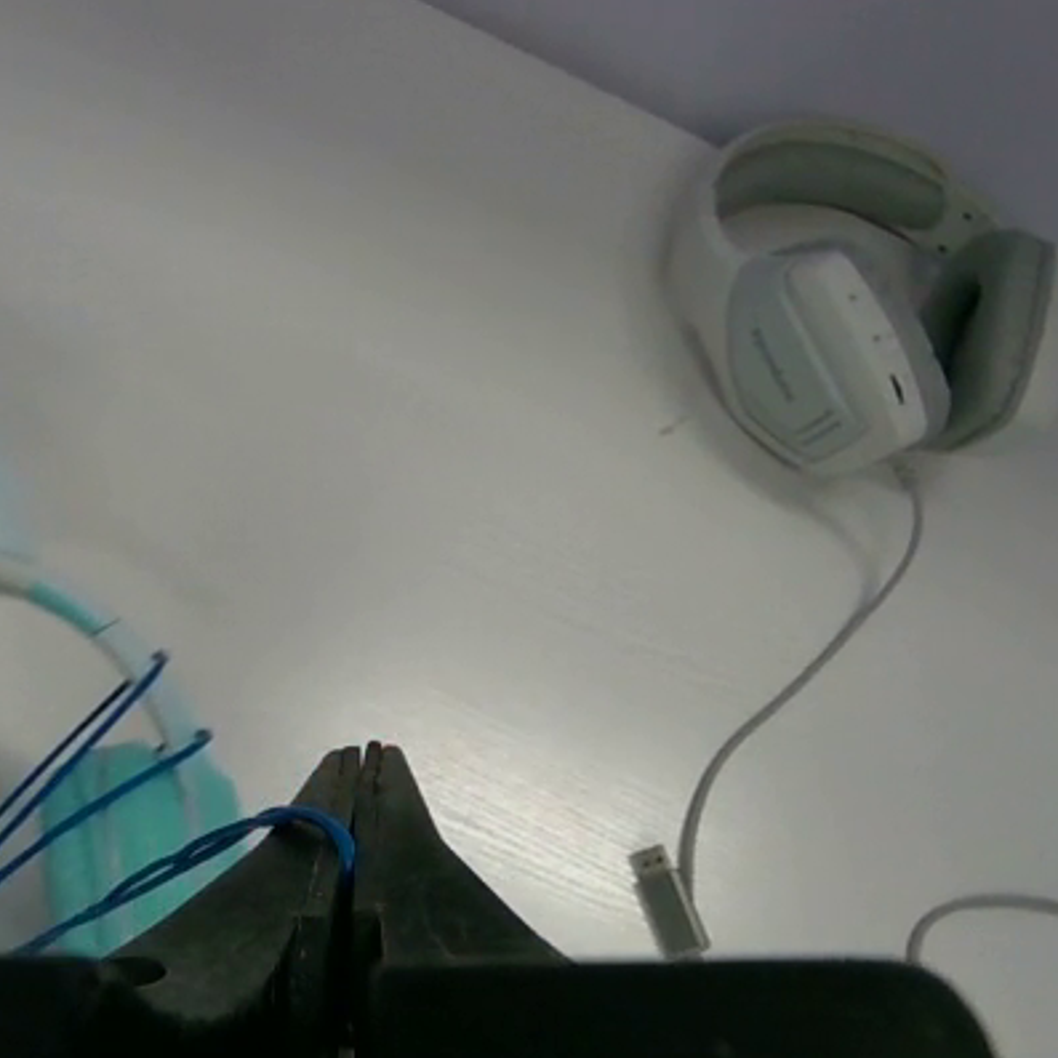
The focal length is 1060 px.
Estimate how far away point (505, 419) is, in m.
0.512
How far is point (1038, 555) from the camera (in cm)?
54.5
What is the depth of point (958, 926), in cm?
47.2
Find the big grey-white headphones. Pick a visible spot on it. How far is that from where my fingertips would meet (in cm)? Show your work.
Where the fingertips would meet: pixel (365, 770), depth ≈ 14.9 cm
Big grey-white headphones: pixel (843, 374), depth ≈ 46.3 cm
Ahead = object depth - fingertip depth = 46.3 - 14.9 = 31.4 cm
Right of the fingertips ≈ 20.0 cm
Down from the fingertips ≈ -13.4 cm
Total distance = sqrt(ahead^2 + right^2 + down^2) = sqrt(31.4^2 + 20.0^2 + (-13.4)^2) = 39.6 cm
